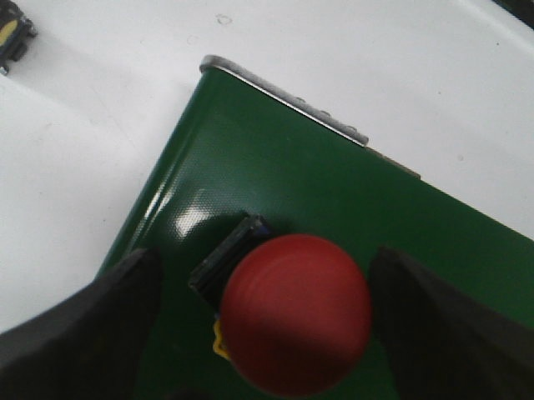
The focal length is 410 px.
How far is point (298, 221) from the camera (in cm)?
17.7
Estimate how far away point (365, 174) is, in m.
0.186
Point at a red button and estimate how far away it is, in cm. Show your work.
Position in the image: (295, 306)
Endpoints: (220, 315), (370, 315)
Size in pixels = 370 − 220 = 150 px
Actual size ≈ 4.1 cm
Distance from the camera = focal length × actual size / size in pixels = 410 × 4.1 / 150 = 11.2 cm
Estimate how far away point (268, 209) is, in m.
0.174
